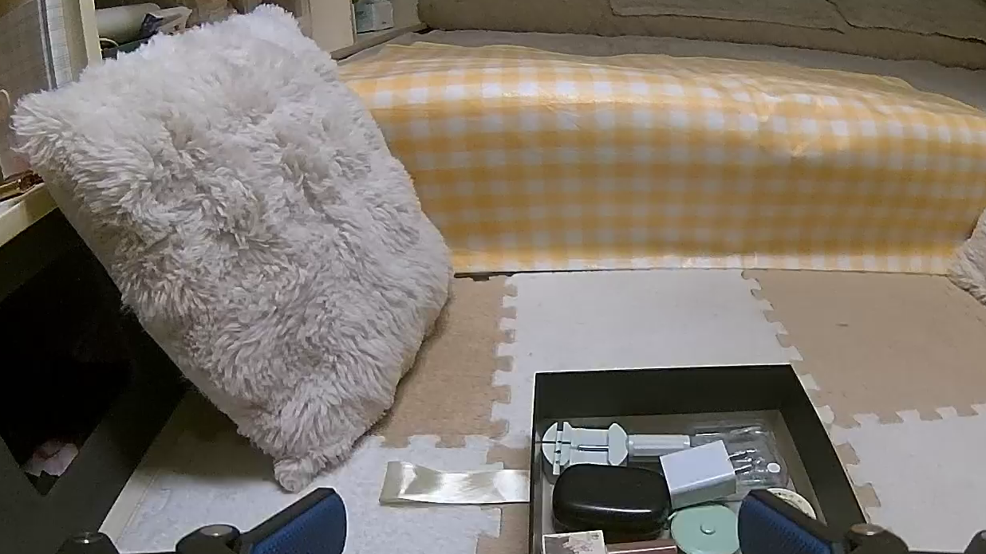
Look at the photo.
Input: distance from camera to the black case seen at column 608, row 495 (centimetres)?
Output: 37.9
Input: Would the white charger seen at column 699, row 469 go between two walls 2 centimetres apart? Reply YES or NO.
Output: NO
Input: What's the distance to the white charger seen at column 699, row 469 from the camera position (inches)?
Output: 15.1
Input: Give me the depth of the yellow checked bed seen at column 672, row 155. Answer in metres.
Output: 0.605
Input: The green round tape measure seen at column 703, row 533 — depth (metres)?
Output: 0.367
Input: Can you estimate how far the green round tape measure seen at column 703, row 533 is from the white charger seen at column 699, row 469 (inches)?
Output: 1.7
